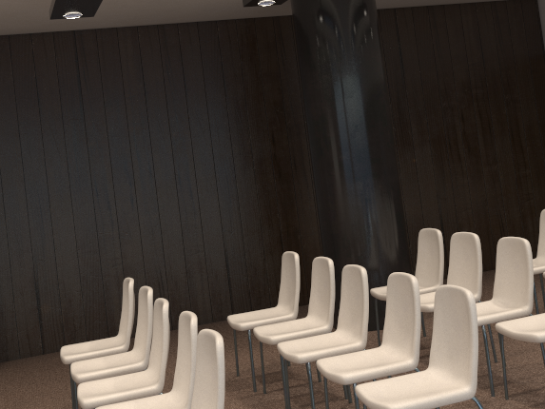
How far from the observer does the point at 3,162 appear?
26.8 feet

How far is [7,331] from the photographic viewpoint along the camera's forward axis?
821cm

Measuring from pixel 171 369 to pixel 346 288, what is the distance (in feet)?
7.40

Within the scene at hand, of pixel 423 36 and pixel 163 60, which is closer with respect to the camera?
pixel 163 60

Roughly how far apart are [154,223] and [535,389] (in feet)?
14.6

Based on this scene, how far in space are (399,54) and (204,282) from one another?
11.1 ft

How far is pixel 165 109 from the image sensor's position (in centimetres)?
864

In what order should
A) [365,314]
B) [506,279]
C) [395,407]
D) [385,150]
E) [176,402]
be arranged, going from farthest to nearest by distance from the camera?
1. [385,150]
2. [506,279]
3. [365,314]
4. [176,402]
5. [395,407]

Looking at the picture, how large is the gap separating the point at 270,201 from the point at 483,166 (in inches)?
105

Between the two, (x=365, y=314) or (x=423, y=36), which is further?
(x=423, y=36)

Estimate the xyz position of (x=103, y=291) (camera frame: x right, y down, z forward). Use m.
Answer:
(-1.69, 0.86, 8.49)

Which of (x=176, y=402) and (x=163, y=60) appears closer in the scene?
(x=176, y=402)

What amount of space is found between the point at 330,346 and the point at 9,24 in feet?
14.7

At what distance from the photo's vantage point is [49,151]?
8287 millimetres

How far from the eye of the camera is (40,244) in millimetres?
8285

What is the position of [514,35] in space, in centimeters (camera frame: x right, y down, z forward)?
(293, -204, 993)

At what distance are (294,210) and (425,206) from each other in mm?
1587

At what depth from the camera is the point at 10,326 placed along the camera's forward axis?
822cm

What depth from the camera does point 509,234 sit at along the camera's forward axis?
993 cm

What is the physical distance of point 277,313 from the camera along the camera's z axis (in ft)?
21.1

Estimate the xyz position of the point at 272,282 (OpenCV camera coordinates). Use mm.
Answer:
(0, 824, 9033)

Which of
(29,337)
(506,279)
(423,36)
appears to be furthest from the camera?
(423,36)

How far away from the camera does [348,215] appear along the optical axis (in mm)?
7485
